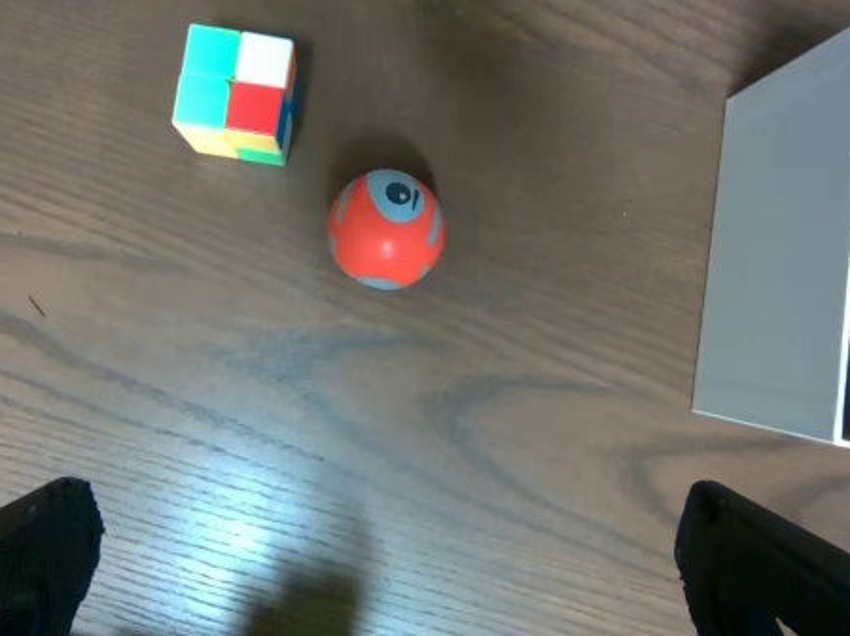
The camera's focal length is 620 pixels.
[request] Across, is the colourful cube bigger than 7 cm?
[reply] Nope.
